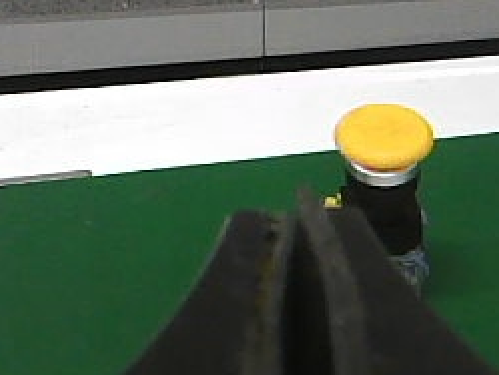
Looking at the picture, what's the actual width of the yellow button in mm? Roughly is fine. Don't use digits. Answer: Thirty-five millimetres.
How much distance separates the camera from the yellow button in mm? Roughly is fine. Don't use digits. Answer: Three hundred sixty-one millimetres.
